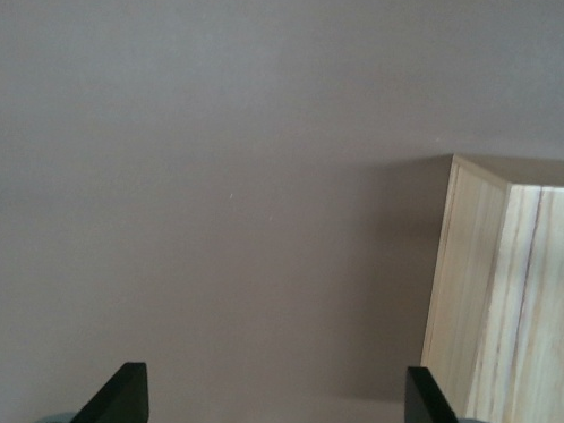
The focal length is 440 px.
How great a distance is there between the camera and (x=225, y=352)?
0.715m

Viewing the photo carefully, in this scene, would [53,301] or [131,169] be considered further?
[53,301]

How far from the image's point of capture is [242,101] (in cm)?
61.3

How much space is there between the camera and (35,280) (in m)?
0.722

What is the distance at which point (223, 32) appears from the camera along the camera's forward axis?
1.947 ft

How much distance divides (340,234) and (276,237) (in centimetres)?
9.4

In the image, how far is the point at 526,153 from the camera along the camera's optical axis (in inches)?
22.98

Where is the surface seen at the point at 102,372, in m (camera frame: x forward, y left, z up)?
(0.752, 0.306, -0.275)

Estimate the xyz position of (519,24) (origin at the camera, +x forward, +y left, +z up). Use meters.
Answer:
(0.547, -0.302, 0.238)

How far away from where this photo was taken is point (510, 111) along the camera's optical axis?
1.880ft

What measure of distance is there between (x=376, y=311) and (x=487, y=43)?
404mm

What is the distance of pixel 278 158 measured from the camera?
626 mm

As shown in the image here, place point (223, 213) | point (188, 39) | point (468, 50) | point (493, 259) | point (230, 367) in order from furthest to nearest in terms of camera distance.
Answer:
point (230, 367) → point (223, 213) → point (188, 39) → point (468, 50) → point (493, 259)

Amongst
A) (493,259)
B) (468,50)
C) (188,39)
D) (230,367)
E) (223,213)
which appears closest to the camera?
(493,259)

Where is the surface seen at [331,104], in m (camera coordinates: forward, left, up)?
(0.599, -0.067, 0.144)

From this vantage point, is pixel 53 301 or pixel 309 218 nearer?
pixel 309 218

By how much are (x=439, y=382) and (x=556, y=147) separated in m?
0.355

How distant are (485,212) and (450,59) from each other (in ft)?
0.747

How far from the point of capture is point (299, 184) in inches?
24.87

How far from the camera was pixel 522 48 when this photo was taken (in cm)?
55.3

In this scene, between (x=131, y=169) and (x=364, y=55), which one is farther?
(x=131, y=169)

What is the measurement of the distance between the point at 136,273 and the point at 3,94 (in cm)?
31.8

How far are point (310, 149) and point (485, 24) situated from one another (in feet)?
0.899
